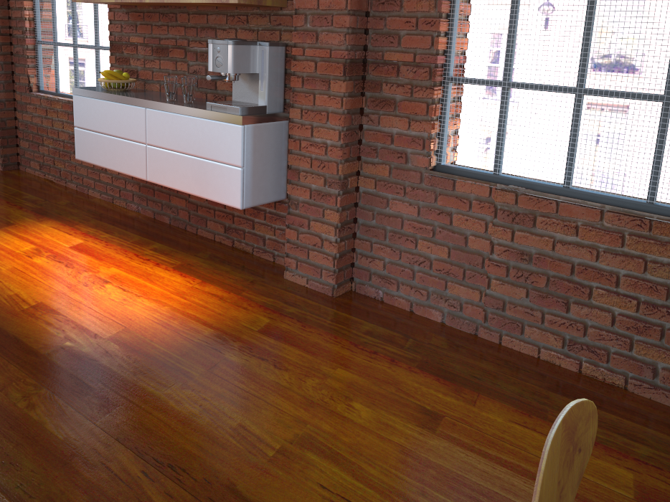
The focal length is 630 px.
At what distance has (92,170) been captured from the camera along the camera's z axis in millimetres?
4698

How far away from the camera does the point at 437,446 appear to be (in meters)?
2.12

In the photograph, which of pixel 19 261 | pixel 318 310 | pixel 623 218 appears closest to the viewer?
pixel 623 218

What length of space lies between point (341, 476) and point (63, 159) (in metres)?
3.95

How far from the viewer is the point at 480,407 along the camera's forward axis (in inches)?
92.3

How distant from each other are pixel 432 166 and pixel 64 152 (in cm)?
333

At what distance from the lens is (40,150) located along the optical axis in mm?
5141

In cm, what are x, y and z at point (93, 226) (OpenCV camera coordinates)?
(-155, -16, 405)

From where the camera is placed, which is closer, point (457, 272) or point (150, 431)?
point (150, 431)

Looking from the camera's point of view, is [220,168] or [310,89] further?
[220,168]

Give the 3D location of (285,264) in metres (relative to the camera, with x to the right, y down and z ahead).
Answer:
(-0.26, 0.07, 3.37)

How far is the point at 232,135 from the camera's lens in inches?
122

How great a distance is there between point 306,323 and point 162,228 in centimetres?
162

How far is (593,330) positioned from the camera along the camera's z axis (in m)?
2.53

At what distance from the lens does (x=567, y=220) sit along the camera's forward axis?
2496 millimetres

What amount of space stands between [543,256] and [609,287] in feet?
0.88

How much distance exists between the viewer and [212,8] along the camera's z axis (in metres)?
3.48

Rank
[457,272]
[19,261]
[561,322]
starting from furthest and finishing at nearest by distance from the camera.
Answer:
[19,261]
[457,272]
[561,322]

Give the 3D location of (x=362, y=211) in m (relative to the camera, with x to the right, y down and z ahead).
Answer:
(0.14, -0.19, 3.12)

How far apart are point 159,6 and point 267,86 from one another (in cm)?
118

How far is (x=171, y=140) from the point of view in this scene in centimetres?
343

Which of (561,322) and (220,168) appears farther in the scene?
(220,168)

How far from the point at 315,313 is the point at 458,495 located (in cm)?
125
